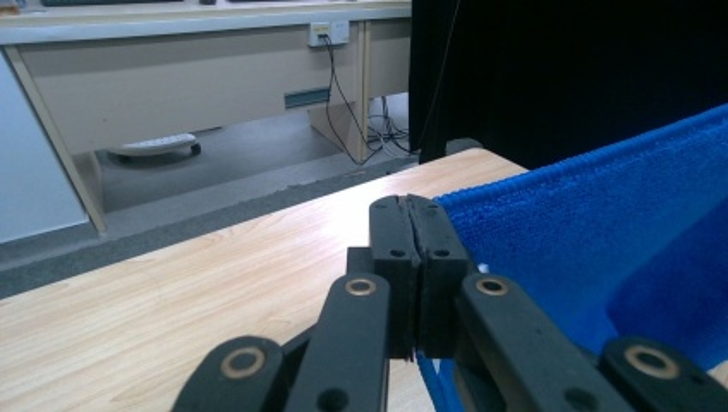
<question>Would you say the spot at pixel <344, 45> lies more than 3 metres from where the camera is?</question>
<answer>No</answer>
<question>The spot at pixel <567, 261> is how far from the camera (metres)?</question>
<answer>0.170</answer>
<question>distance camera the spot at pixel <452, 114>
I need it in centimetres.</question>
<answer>175.7</answer>
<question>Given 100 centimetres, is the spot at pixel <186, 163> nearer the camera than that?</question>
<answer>No</answer>
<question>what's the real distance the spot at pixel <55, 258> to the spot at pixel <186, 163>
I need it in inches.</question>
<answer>27.8</answer>
